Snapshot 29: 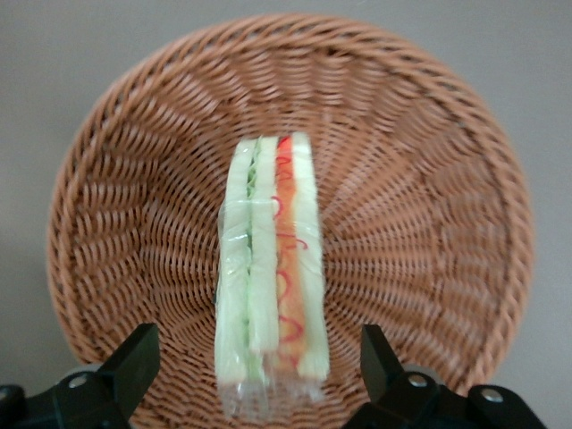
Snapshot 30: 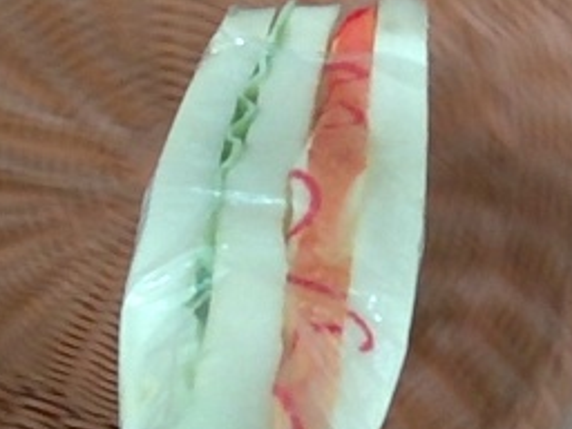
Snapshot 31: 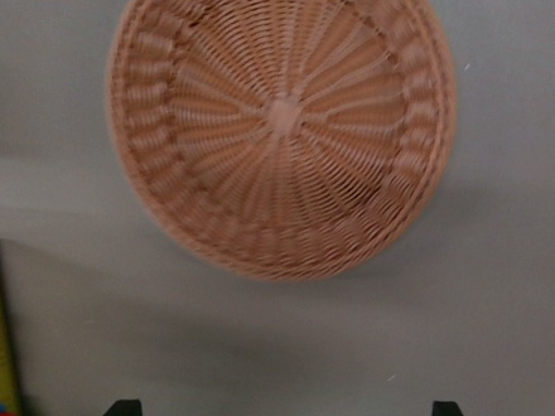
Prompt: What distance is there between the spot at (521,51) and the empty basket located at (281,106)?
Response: 21.8 centimeters.

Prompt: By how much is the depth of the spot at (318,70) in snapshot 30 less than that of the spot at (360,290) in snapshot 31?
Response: 34.3 centimeters.

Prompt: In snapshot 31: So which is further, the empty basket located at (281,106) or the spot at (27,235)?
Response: The spot at (27,235).

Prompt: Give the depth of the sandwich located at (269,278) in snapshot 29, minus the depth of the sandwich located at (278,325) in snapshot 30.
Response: 2.3 centimeters.

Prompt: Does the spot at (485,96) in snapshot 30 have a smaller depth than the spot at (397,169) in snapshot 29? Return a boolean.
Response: False

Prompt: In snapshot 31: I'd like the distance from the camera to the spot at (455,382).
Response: 51.0 centimeters.

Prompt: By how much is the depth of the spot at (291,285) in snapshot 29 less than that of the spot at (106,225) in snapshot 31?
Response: 38.1 centimeters.

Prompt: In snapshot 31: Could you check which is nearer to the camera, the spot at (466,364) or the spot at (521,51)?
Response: The spot at (521,51).

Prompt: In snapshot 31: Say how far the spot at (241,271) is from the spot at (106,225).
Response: 17.4 centimeters.

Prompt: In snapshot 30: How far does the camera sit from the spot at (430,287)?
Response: 31.1 centimeters.

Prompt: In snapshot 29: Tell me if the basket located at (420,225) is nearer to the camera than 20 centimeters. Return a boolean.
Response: False

